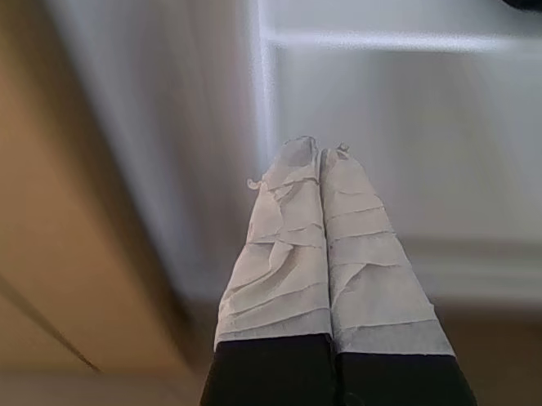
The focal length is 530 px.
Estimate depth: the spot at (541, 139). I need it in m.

approx. 0.998 metres

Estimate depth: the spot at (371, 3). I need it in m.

approx. 0.547 metres

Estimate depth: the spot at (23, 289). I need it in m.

approx. 0.554 metres

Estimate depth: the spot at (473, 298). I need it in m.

approx. 0.923 metres

